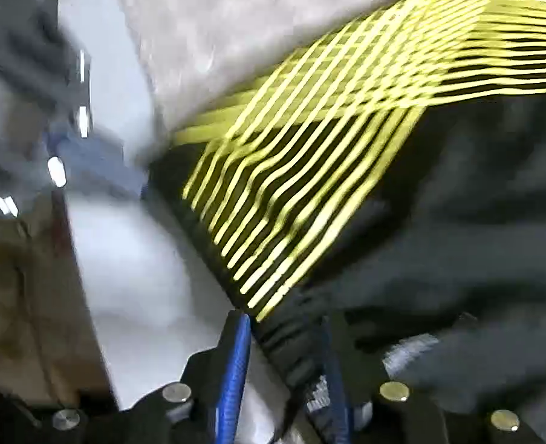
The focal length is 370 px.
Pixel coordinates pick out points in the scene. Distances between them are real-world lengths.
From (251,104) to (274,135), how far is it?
0.025 metres

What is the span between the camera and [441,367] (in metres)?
0.128

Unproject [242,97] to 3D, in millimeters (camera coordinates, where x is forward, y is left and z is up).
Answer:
(188, 16, 65)

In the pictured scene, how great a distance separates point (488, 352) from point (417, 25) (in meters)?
0.176

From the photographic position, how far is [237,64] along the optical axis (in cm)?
19.9

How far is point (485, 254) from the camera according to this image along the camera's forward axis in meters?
0.135

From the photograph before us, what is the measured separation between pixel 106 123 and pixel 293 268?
14.6cm

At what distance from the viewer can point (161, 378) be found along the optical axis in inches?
6.28

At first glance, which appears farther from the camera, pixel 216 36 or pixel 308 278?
pixel 216 36

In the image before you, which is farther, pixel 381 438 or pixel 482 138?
pixel 482 138

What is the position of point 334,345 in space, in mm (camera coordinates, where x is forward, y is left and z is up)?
(94, -16, -33)

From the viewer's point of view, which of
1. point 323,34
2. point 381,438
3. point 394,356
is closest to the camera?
point 381,438

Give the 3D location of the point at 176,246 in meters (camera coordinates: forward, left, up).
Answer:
(0.179, 0.048, -0.012)

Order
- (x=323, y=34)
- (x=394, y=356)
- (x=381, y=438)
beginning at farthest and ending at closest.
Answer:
(x=323, y=34), (x=394, y=356), (x=381, y=438)

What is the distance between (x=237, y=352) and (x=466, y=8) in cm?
22.6

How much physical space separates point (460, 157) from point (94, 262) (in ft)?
0.614

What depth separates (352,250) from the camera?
0.148 meters

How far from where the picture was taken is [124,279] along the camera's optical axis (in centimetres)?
17.8

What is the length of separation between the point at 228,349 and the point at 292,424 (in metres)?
0.067

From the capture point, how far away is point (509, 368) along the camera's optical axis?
0.121 metres

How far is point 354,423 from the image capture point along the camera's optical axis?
0.226 feet

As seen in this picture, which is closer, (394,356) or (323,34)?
(394,356)

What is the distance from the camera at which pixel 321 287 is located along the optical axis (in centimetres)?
14.6
